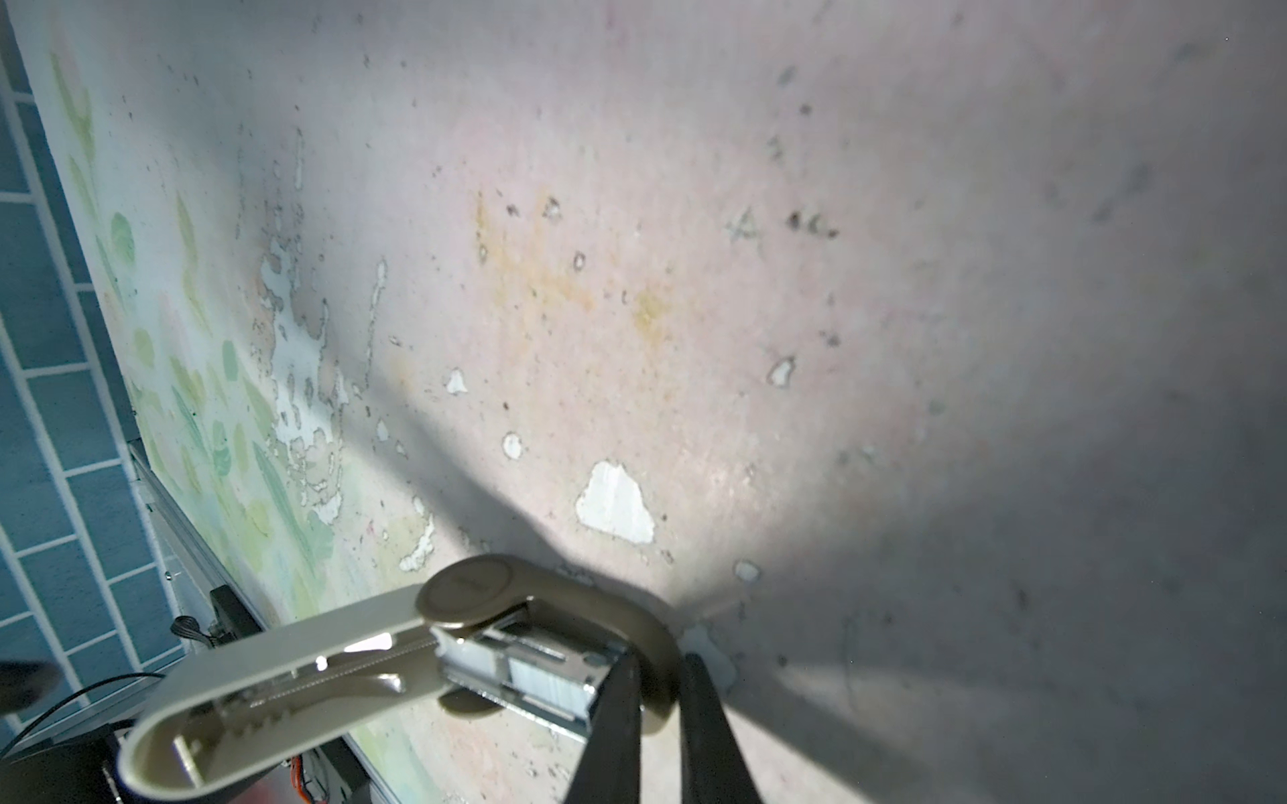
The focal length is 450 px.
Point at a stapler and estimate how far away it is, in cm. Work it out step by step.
Position in the image: (498, 638)
Endpoints: (167, 676), (710, 680)
Apparent size = sqrt((710 - 167)**2 + (680 - 676)**2) = 543 px
Real size ~ 11.1 cm
Depth = focal length * real size / apparent size = 450 * 11.1 / 543 = 9.2 cm
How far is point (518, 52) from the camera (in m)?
0.08
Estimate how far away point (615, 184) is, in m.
0.08
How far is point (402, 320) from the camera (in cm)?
12.5
